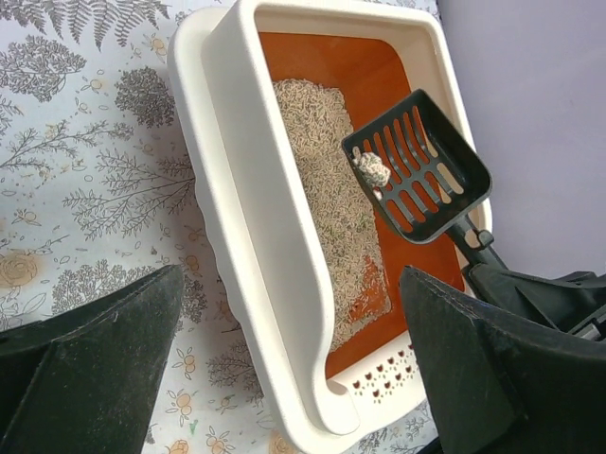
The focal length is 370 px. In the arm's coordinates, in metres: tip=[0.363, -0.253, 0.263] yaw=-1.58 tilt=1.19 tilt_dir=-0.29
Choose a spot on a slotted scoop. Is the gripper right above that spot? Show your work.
Slotted scoop: pixel (440, 180)
Spot straight below the gripper: (146, 295)
Offset right in the picture ≈ 0.204 m
Offset up in the picture ≈ 0.104 m
Picture right, in the arm's axes = (cos(yaw), sin(yaw)) = (cos(-1.58), sin(-1.58)) = (-0.009, -1.000)
Picture up, in the arm's axes = (-sin(yaw), cos(yaw)) = (1.000, -0.009)
Move = offset right * picture right + offset up * picture up = 0.204 * (-0.009, -1.000) + 0.104 * (1.000, -0.009) = (0.102, -0.205) m
Target = tip + move = (0.363, -0.253) + (0.102, -0.205) = (0.465, -0.458) m
Distance to move = sqrt(0.102^2 + (-0.205)^2) = 0.229 m
Lined up (within 0.02 m)? 0.229 >= 0.02, so no
